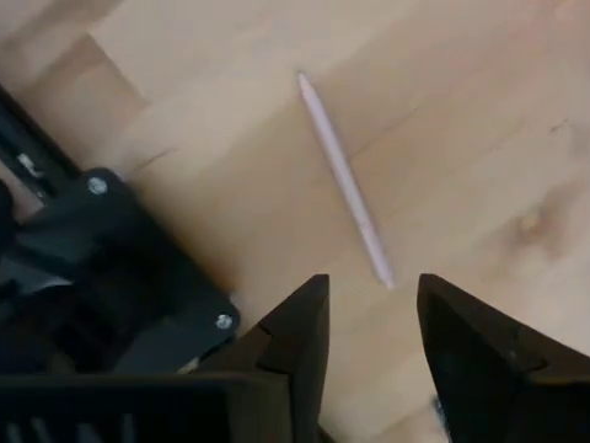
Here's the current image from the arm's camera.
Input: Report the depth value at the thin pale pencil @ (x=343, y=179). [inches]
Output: 9.6
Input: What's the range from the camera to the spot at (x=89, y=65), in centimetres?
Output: 23.1
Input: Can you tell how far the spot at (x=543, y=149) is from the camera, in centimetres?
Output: 23.1
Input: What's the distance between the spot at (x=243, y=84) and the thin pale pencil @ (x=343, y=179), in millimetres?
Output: 79
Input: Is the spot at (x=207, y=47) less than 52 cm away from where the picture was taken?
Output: Yes.
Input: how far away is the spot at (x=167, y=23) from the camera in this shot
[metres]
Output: 0.222
